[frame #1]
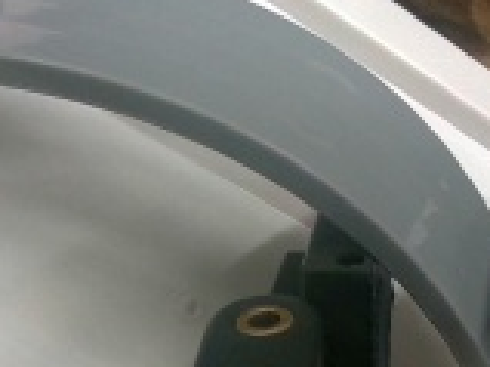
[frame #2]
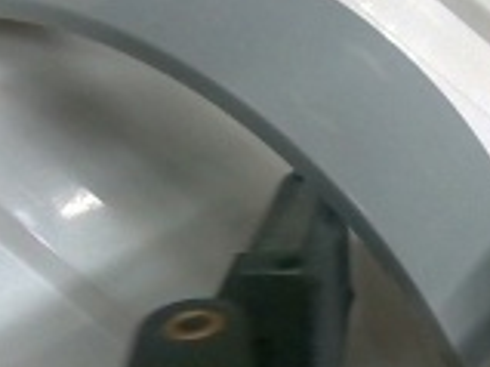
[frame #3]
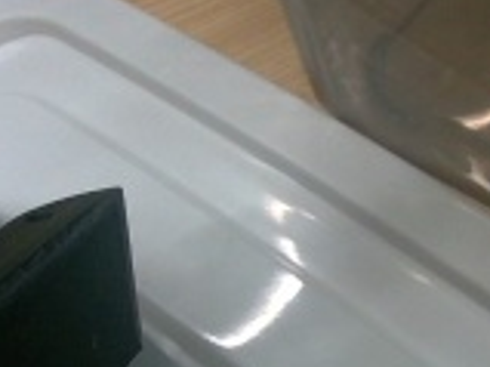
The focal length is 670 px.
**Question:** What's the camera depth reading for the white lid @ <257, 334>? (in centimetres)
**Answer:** around 15 cm

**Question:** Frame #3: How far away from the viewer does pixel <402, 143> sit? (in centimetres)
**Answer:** around 17 cm

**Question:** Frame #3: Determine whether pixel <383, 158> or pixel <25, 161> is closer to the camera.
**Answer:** pixel <383, 158>

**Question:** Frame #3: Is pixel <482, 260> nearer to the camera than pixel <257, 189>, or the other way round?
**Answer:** pixel <482, 260>

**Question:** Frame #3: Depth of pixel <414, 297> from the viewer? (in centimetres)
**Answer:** around 15 cm

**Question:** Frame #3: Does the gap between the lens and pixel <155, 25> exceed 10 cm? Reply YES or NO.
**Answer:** YES

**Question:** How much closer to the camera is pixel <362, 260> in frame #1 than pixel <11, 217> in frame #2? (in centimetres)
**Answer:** 4 cm

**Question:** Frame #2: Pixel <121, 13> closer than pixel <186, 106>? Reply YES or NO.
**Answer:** YES

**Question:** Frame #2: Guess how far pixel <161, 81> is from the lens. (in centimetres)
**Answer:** around 13 cm

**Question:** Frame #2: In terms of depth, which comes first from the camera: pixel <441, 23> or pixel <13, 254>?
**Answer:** pixel <13, 254>

